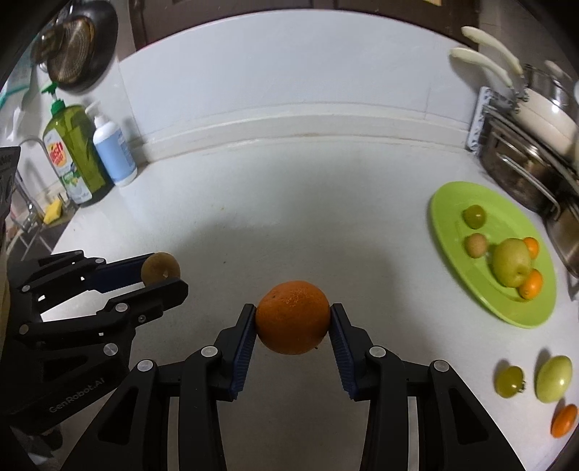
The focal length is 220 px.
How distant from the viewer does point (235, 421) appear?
118 mm

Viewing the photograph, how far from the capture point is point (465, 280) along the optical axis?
0.153 meters

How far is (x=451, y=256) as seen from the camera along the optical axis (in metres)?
0.169

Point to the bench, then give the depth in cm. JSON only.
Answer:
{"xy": [290, 203], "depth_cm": 25.5}

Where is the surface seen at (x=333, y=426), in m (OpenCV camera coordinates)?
(0.028, 0.119, 0.114)

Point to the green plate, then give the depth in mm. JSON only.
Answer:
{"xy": [456, 203], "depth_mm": 227}

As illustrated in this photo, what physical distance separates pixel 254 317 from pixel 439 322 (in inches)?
5.98

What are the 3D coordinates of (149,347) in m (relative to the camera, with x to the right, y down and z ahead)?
(-0.126, 0.087, 0.153)

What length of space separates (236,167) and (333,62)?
0.250 m

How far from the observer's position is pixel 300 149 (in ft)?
1.118

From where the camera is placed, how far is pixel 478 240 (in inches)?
6.72

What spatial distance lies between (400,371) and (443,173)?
35.5 centimetres

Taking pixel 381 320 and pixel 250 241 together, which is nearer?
pixel 381 320

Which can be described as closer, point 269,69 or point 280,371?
point 280,371

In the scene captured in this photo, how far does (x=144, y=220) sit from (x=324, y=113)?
343 mm

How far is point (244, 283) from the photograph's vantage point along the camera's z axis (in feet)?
0.630

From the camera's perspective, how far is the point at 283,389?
13.4cm

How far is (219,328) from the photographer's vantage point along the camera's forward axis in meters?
0.166

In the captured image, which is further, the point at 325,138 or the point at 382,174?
the point at 325,138
